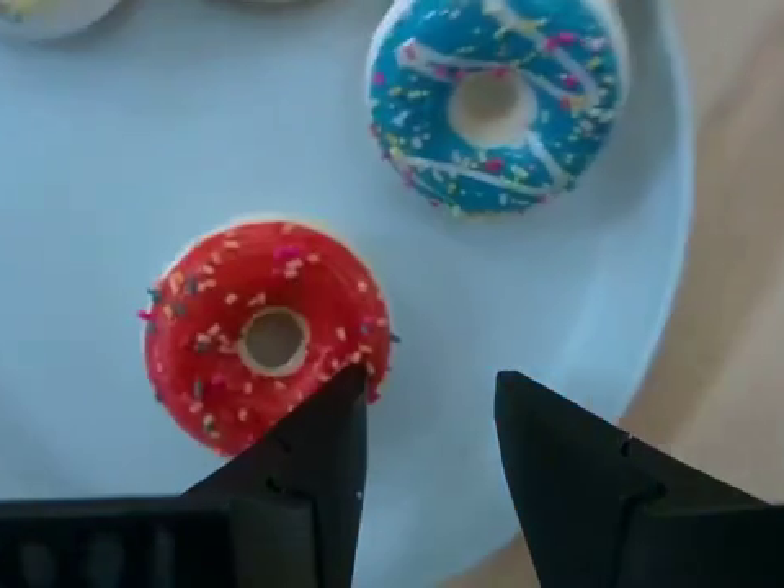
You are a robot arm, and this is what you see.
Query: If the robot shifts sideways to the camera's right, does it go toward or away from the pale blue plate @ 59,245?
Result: away from
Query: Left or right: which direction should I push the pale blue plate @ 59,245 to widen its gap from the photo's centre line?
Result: left
